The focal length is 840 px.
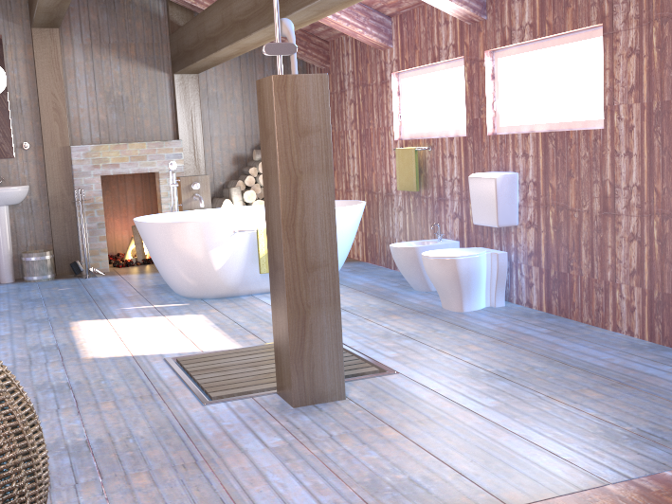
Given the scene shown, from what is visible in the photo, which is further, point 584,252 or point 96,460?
point 584,252

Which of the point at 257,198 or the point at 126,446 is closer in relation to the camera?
the point at 126,446

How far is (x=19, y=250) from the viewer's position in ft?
27.6

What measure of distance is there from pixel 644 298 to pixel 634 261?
210mm

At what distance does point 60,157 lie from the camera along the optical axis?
8386 millimetres

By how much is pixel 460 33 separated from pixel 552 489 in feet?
13.6

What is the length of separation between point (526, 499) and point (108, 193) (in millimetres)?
7966

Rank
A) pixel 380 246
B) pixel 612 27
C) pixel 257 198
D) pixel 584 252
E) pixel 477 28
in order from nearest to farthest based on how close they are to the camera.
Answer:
pixel 612 27 → pixel 584 252 → pixel 477 28 → pixel 380 246 → pixel 257 198

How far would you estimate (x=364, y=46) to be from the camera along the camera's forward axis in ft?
25.6

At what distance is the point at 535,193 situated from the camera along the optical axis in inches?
216

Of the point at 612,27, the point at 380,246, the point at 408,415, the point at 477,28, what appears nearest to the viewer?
the point at 408,415

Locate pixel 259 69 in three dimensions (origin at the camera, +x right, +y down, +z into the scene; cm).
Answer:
(-84, -199, 916)

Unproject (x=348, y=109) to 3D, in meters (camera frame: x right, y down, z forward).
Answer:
(0.12, -1.41, 8.33)

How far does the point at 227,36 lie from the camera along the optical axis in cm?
666

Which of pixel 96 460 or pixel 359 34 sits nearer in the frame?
pixel 96 460

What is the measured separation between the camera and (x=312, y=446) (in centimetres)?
329

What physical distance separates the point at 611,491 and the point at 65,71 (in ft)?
23.6

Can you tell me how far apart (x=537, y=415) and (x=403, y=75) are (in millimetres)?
4348

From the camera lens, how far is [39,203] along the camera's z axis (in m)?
8.44

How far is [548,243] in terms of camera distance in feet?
17.8

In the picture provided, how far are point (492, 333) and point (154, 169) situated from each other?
4765mm

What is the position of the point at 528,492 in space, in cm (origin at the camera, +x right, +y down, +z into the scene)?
(63, 79, 278)

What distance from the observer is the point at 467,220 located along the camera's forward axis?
250 inches
